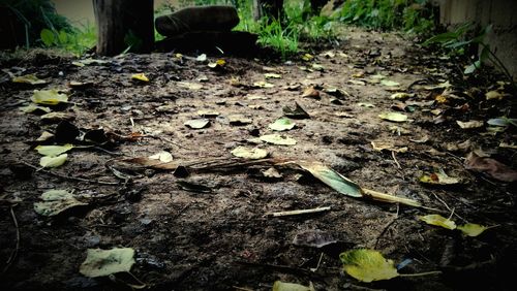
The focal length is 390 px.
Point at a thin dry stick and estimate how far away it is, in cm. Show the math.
Pixel: (69, 176)
Edge pixels: (22, 162), (117, 185)
Apparent span = √((117 - 22)² + (185 - 162)²) = 98 px
True span ≈ 13.6 cm
Distance from the camera = focal length · true span / apparent span = 390 · 13.6 / 98 = 54.1 cm
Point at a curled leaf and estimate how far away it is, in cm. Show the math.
Pixel: (367, 265)
Edge pixels: (339, 257), (398, 273)
Apparent span = √((398 - 339)² + (273 - 257)²) = 61 px
True span ≈ 6.5 cm
Distance from the camera = focal length · true span / apparent span = 390 · 6.5 / 61 = 41.6 cm
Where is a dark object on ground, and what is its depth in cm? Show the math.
Pixel: (211, 42)
Edge pixels: (156, 42), (255, 42)
Apparent span = 255 - 156 = 99 px
True span ≈ 36.8 cm
Distance from the camera = focal length · true span / apparent span = 390 · 36.8 / 99 = 145.0 cm
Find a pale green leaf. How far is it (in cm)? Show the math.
Pixel: (332, 179)
Edge pixels: (299, 161), (362, 195)
Apparent span = √((362 - 299)² + (195 - 161)²) = 72 px
True span ≈ 10.2 cm
Distance from the camera = focal length · true span / apparent span = 390 · 10.2 / 72 = 55.2 cm
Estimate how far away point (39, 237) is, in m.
0.423
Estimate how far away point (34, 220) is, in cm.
44.5
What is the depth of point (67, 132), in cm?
63.6
